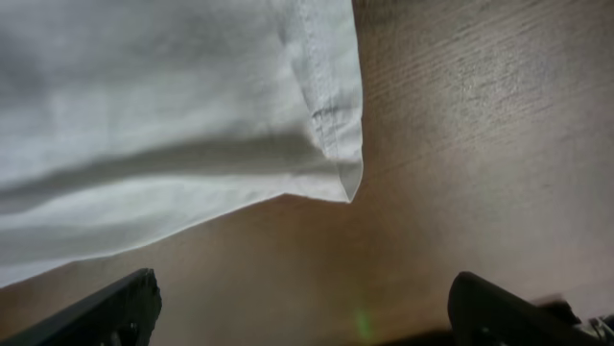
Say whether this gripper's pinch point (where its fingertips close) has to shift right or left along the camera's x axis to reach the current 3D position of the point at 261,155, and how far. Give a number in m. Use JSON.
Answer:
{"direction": "left", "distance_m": 0.022}

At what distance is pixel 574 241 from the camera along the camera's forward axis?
0.747ft

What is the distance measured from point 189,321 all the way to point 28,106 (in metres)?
0.21

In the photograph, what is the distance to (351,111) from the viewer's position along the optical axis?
0.15 m

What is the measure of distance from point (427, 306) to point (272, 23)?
0.876 feet

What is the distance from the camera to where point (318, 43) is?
0.411 feet

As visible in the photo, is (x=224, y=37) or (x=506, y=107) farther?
(x=506, y=107)

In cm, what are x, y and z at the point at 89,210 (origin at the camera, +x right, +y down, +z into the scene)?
(-12.3, 2.2, 17.6)

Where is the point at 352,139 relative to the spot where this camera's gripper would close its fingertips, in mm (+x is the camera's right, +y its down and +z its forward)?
(24, -51, 62)

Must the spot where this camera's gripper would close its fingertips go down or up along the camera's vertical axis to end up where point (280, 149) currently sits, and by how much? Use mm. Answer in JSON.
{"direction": "up", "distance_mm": 46}

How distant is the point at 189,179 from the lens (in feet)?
0.55

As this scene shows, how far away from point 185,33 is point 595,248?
1.025 ft

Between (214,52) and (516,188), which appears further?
(516,188)

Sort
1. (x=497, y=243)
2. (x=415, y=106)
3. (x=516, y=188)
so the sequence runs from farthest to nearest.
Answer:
1. (x=497, y=243)
2. (x=516, y=188)
3. (x=415, y=106)

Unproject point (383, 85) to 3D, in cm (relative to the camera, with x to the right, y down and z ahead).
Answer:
(3.5, -3.9, 13.9)

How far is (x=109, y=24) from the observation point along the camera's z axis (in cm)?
11.6

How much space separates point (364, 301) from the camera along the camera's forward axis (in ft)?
0.86

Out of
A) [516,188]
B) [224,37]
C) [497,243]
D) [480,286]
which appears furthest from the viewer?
[497,243]

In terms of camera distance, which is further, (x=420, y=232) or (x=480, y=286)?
(x=420, y=232)

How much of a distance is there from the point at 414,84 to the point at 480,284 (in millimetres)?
91

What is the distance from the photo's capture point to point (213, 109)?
0.14 metres

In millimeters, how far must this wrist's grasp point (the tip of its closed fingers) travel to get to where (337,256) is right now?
129

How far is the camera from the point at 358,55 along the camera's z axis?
0.13 metres

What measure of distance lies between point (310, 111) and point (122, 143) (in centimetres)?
9.2

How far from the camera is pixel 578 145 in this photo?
16.9 cm

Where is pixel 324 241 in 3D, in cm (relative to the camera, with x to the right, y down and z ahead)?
(1.4, 4.7, 20.8)

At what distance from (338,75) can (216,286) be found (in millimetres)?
182
